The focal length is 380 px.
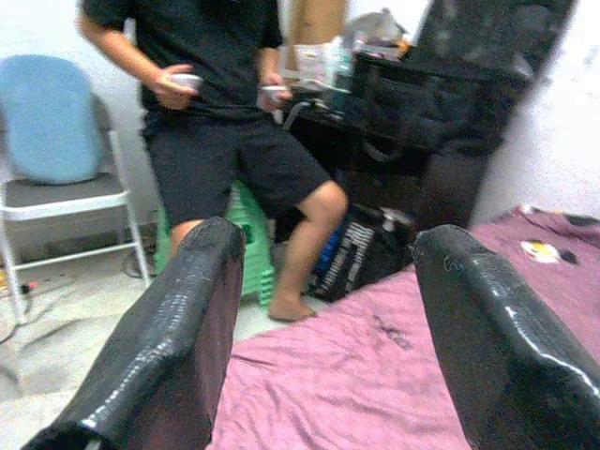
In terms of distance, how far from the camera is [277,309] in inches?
49.83

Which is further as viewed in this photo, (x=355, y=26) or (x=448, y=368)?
(x=355, y=26)

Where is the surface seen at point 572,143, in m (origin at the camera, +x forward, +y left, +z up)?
(1.101, -0.787, 0.229)

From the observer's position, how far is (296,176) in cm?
108.9

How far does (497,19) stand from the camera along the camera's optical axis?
3.800 ft

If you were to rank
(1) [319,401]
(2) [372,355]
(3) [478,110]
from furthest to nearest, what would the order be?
1. (3) [478,110]
2. (2) [372,355]
3. (1) [319,401]

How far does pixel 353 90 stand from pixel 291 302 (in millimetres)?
692

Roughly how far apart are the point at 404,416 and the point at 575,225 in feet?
2.854

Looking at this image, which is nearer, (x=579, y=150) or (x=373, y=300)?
(x=373, y=300)

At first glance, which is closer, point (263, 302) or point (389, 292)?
point (389, 292)

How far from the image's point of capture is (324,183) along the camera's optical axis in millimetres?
1106

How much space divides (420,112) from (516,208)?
51.0 centimetres

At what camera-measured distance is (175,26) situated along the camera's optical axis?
93.1 cm

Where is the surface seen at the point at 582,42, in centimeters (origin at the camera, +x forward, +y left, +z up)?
(104.3, -77.0, 49.1)

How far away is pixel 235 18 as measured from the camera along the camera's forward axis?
0.987 meters

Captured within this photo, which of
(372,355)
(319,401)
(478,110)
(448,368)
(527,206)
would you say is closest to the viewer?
(448,368)

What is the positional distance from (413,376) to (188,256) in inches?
23.96

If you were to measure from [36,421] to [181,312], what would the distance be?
1148mm

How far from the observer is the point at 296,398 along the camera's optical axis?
0.540 meters

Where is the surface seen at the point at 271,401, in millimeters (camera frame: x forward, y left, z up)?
(536, 38, -249)

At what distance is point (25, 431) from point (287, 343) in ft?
2.354

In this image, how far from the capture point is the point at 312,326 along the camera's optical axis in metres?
0.696

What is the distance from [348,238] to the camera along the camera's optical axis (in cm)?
131.2
